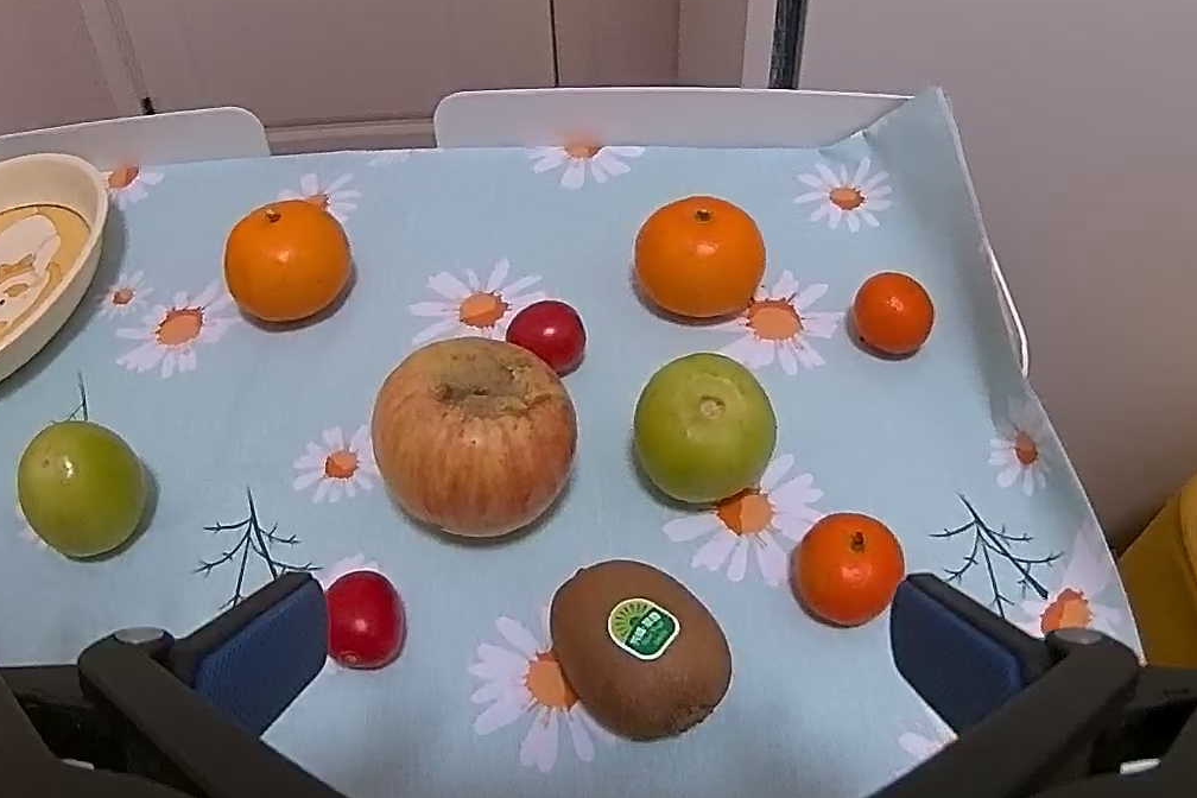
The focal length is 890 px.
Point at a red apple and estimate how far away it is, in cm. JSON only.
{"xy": [476, 426], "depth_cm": 28.3}
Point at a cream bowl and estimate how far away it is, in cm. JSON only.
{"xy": [29, 179], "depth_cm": 46.0}
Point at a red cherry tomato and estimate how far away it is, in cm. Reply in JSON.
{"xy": [365, 608], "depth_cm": 28.2}
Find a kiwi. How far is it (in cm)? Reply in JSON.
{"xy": [641, 651], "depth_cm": 25.6}
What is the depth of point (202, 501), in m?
0.34
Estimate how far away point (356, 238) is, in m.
0.44
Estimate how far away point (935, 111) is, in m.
0.42
